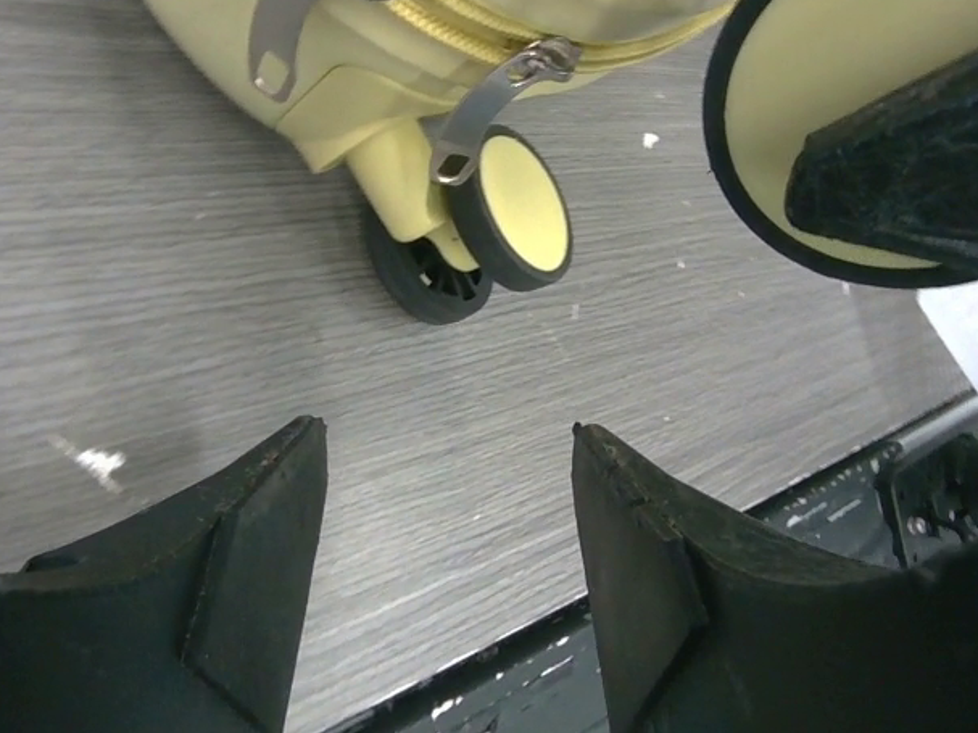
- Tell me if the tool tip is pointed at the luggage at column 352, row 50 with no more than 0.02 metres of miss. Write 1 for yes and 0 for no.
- 0
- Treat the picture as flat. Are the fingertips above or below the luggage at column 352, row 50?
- Below.
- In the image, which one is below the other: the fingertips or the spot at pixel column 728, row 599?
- The spot at pixel column 728, row 599.
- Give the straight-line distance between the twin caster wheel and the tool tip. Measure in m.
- About 0.090 metres.
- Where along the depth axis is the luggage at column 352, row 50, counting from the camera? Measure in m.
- About 0.154 metres.
